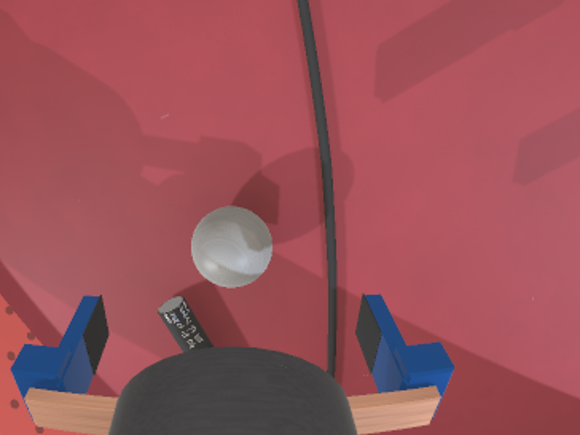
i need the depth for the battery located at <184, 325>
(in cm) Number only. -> 24.0
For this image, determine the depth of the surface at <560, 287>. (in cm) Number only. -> 21.3
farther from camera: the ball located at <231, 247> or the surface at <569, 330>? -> surface at <569, 330>
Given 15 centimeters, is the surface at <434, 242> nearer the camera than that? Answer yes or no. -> no
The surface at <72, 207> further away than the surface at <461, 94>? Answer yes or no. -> yes
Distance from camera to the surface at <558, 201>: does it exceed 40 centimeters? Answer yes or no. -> no
